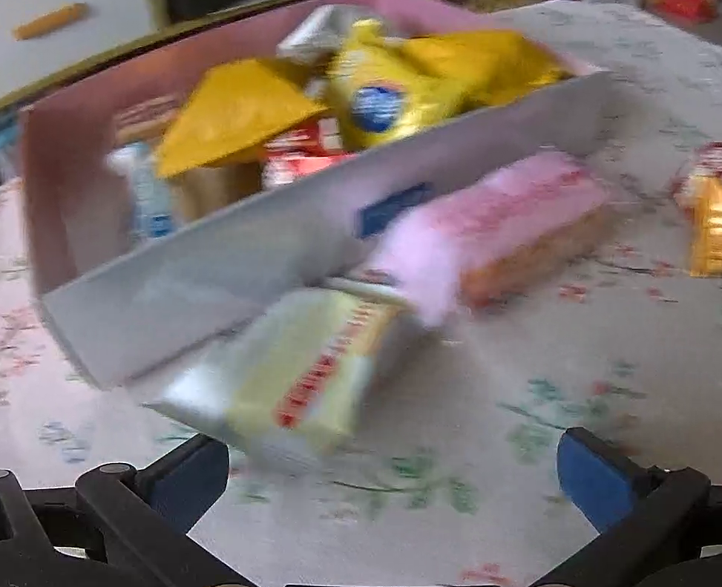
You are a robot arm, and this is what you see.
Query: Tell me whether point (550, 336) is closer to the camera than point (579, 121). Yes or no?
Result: yes
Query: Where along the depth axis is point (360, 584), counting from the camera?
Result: about 13.1 cm
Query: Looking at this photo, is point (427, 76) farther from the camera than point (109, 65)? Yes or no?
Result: no
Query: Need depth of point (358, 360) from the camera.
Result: about 16.1 cm
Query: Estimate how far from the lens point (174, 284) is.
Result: about 16.9 cm
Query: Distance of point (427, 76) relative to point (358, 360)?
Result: about 13.9 cm
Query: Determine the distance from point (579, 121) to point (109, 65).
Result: about 90.9 cm
